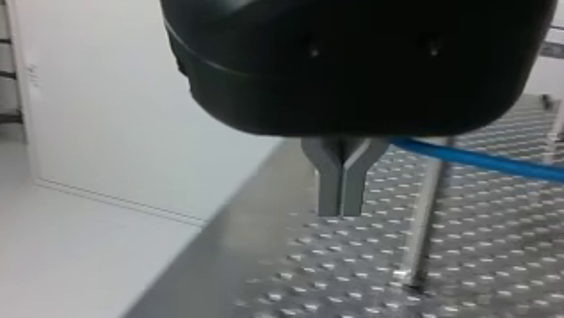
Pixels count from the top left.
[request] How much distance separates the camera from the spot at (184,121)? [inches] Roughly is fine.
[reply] 56 inches.
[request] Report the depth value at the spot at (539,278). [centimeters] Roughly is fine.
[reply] Estimated at 33 centimeters.
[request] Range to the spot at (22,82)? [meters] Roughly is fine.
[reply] It's 1.56 meters away.
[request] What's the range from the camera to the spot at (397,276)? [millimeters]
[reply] It's 313 millimeters away.
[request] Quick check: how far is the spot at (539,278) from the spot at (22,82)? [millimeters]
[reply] It's about 1544 millimeters.
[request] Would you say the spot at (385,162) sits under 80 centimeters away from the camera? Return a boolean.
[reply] true
